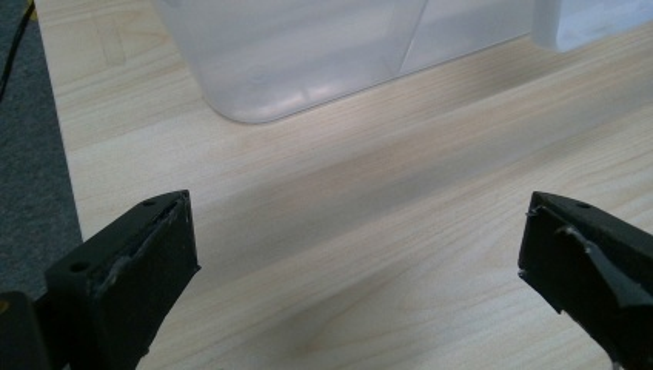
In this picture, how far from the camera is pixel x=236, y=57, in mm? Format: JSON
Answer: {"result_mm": 172}
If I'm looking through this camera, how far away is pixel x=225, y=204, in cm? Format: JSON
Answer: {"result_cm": 14.9}
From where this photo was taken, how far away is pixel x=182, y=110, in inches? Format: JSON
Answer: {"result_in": 6.4}
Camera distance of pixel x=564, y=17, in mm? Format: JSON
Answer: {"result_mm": 115}
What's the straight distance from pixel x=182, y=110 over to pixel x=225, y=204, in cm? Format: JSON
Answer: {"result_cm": 5.3}
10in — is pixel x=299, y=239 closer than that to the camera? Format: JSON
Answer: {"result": true}
